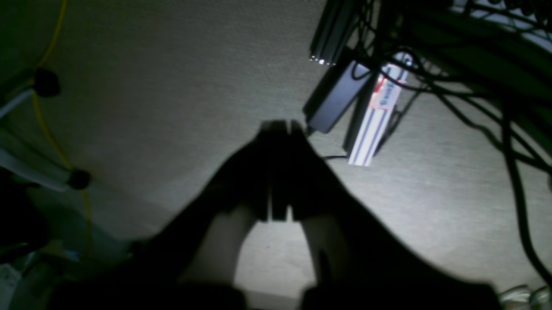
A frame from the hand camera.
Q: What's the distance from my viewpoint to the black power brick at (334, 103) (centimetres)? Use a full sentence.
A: In camera coordinates, the black power brick at (334, 103) has a depth of 63 centimetres.
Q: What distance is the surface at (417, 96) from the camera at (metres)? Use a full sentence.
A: The distance from the camera to the surface at (417, 96) is 0.60 metres.
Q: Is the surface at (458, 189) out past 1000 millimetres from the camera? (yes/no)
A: no
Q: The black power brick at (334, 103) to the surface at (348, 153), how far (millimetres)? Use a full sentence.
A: In the real scene, the black power brick at (334, 103) and the surface at (348, 153) are separated by 180 millimetres, point to point.
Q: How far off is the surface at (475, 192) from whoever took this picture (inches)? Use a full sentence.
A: The surface at (475, 192) is at a depth of 29 inches.
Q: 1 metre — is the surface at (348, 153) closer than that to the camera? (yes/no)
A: yes
